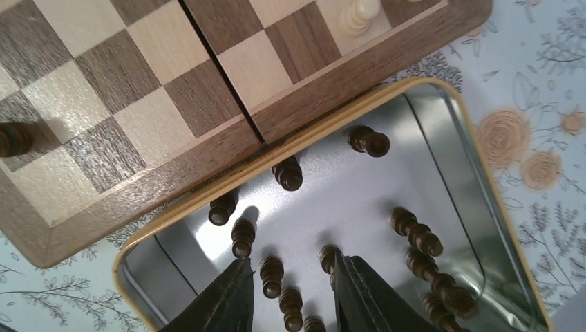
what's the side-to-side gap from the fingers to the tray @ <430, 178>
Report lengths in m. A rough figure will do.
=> That's 0.09 m right.
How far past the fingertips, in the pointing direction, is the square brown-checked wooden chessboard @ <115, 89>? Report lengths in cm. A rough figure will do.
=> 8 cm along the approach axis.
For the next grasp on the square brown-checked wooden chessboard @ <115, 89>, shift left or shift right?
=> I'd say left.
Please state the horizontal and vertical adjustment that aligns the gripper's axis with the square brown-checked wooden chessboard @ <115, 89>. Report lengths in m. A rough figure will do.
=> The gripper should go 0.09 m left and 0.04 m up.
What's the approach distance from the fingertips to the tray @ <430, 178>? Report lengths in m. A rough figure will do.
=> Approx. 0.11 m.
